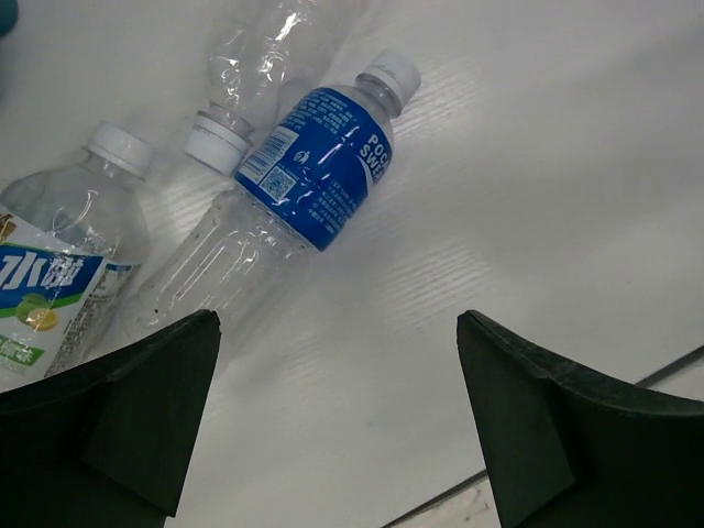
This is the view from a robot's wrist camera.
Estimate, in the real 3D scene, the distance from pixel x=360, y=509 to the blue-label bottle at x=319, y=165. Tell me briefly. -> approx 239 millimetres
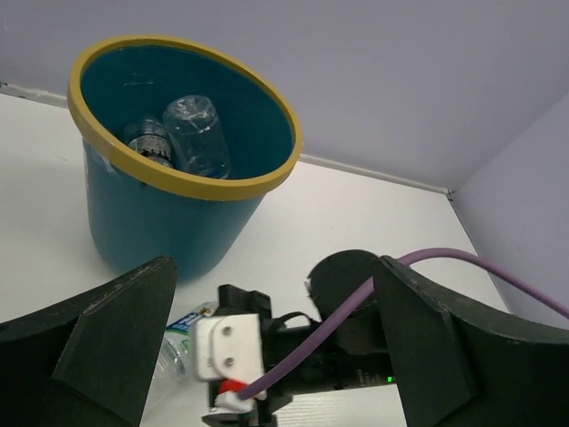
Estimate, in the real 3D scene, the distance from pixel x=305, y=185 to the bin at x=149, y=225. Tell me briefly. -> approx 488 millimetres
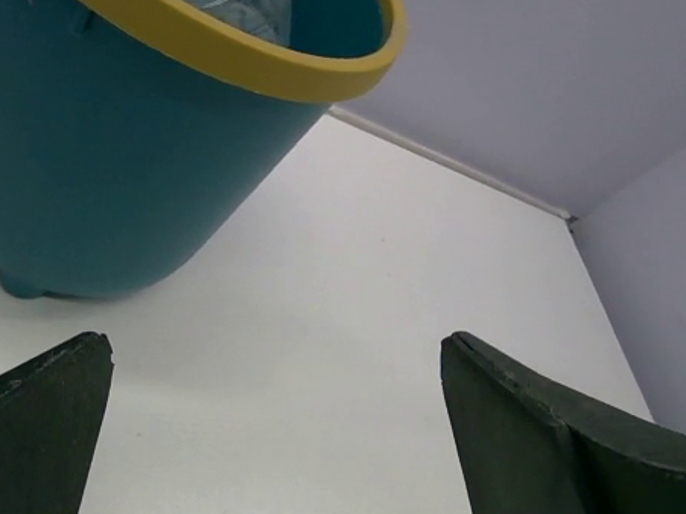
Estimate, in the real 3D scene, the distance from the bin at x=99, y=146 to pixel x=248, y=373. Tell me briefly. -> approx 254 millimetres
